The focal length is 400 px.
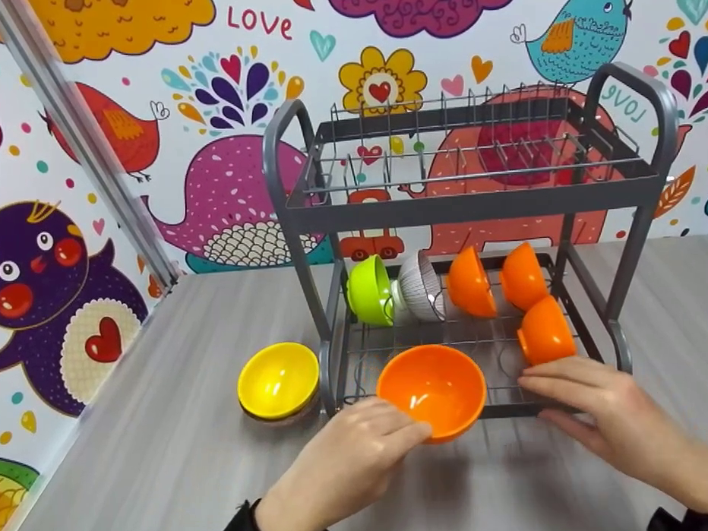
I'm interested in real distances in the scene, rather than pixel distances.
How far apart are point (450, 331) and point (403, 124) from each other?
1.202ft

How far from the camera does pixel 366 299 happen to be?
1.868 feet

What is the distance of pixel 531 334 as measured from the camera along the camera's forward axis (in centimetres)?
47.7

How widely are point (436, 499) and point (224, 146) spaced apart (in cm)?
65.9

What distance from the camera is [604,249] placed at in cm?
75.5

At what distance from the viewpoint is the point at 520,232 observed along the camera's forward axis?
0.795m

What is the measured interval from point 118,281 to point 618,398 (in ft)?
2.806

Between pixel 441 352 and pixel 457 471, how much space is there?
165mm

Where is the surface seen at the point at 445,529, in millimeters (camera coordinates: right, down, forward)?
(104, 297, 443)

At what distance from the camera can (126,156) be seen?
2.557ft

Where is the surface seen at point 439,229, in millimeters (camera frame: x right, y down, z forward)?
(180, -75, 810)

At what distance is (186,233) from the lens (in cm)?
87.9

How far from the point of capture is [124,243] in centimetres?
84.6

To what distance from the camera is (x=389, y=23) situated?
1.934ft

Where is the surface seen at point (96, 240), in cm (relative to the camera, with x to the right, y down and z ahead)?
(-47.4, -4.7, 78.2)

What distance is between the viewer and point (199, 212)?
0.840 m
